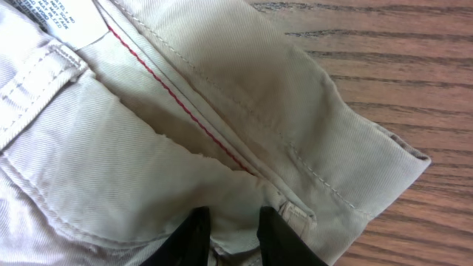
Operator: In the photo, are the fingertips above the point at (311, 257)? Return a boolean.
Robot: True.
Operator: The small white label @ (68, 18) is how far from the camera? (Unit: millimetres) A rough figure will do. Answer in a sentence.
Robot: The small white label @ (68, 18) is at a depth of 94 mm.
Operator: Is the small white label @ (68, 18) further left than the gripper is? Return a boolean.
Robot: true
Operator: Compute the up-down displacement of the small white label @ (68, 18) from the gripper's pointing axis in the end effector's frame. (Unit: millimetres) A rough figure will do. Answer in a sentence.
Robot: The TCP, moving up or down in the tool frame to center on the small white label @ (68, 18), needs to go 73 mm up.
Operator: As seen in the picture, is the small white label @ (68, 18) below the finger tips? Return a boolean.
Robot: False.
